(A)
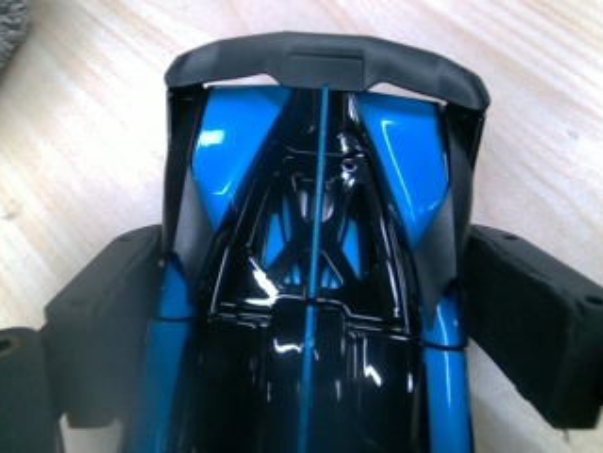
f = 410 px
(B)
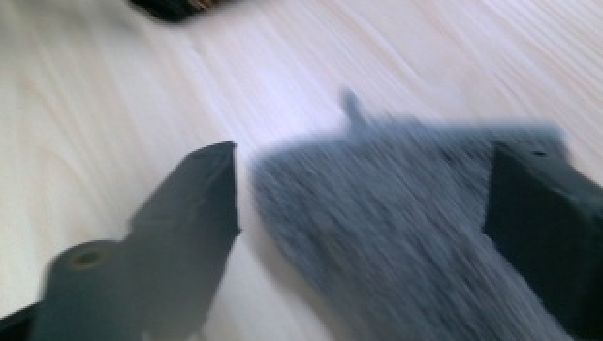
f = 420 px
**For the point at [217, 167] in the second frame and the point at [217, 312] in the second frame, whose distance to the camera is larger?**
point at [217, 312] in the second frame

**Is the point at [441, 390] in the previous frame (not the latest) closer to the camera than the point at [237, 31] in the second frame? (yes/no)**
yes

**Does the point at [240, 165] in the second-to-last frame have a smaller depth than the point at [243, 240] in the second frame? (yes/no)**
yes

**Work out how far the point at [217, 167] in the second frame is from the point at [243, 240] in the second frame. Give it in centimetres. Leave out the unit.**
7.8

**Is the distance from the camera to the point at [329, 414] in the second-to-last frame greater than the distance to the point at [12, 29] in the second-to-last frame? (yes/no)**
no

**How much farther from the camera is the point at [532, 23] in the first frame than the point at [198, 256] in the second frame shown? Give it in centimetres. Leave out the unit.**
6.1

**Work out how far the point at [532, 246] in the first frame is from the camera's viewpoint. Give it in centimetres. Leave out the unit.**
8.1

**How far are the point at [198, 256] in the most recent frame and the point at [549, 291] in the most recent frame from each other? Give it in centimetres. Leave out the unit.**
6.5

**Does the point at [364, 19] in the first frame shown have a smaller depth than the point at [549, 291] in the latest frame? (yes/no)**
no

